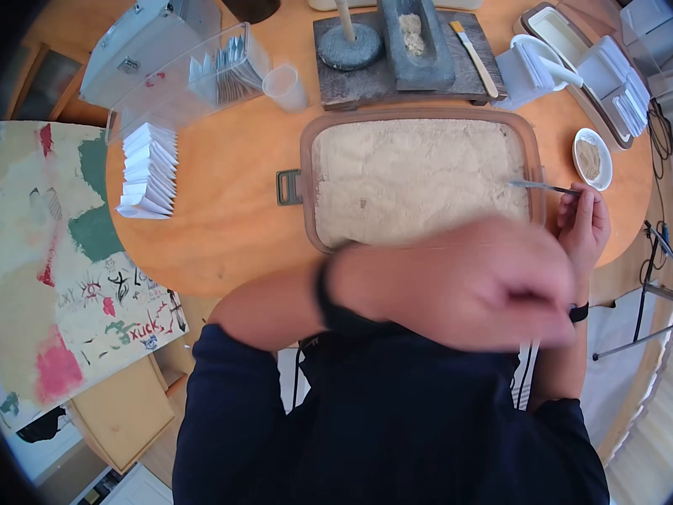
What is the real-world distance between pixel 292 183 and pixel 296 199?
19mm

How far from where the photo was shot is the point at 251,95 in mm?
300

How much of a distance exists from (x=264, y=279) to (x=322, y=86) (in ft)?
0.736

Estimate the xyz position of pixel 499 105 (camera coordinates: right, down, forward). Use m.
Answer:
(0.210, -0.195, 0.250)

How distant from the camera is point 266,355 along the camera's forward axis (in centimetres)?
26.6

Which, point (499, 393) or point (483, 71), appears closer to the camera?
point (483, 71)

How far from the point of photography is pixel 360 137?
28.8 cm

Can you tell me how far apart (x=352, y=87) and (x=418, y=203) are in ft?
0.510

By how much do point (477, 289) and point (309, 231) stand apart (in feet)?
0.689

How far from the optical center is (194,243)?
1.126 feet

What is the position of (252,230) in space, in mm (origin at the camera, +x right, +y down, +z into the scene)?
(-110, -28, 329)

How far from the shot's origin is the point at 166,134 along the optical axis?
30.7 cm

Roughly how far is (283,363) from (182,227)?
259 millimetres

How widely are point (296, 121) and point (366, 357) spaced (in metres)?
0.308

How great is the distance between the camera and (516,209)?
0.265 m

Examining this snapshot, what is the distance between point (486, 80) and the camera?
21.6cm

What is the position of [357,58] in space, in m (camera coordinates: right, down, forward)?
(0.018, -0.209, 0.223)

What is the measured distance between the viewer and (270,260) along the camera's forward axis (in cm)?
33.5

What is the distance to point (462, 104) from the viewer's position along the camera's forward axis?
0.863 feet
